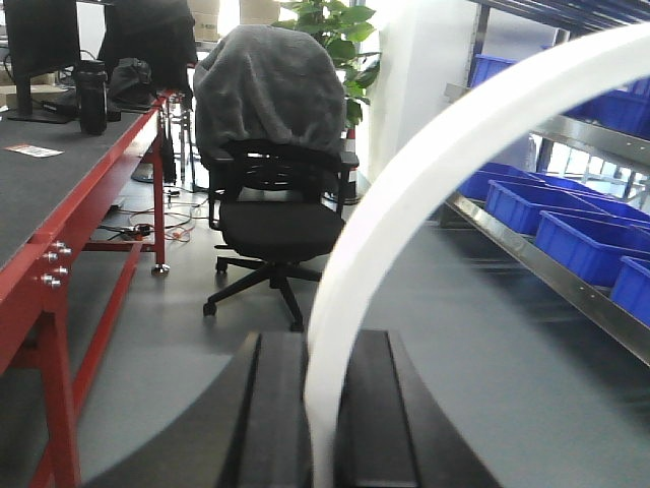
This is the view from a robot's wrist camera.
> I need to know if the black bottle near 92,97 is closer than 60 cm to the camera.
nope
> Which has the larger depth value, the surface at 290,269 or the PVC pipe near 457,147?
surface at 290,269
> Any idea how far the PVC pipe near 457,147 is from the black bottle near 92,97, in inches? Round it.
62
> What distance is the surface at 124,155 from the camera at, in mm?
1401
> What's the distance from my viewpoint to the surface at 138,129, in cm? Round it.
165
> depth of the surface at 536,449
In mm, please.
1552
